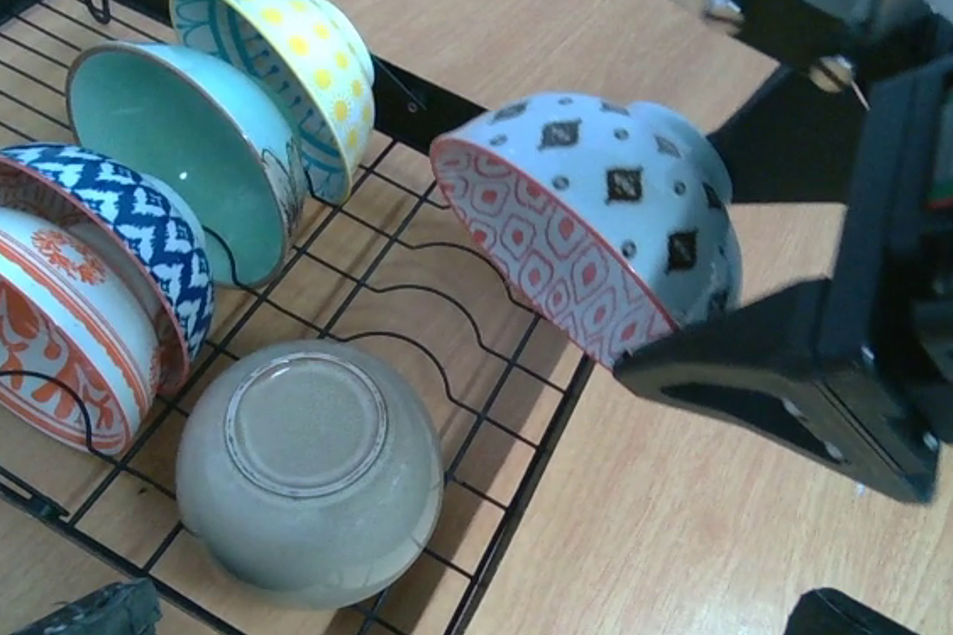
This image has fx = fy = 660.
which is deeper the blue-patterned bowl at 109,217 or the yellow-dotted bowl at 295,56 The yellow-dotted bowl
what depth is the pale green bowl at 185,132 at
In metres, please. 0.314 metres
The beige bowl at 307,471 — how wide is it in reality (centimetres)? 10.6 centimetres
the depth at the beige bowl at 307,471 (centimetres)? 23.5 centimetres
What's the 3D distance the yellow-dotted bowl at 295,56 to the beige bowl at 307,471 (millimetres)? 182 millimetres
